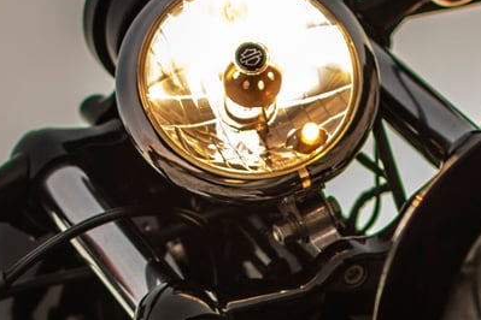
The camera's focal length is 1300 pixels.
The picture puts the chrome headlight housing at (247, 83) at a depth of 81.8 cm.
Subtracting the depth of the surface at (174, 314) from that of the surface at (92, 142) gives 15.4 cm.
From the viewpoint of this photo, the fork tube at (138, 280) is 85.2 cm away.
The range from the camera to the surface at (254, 143) is 84.0 cm.
The z-distance from the camera to the surface at (159, 100) is 83.2 cm.
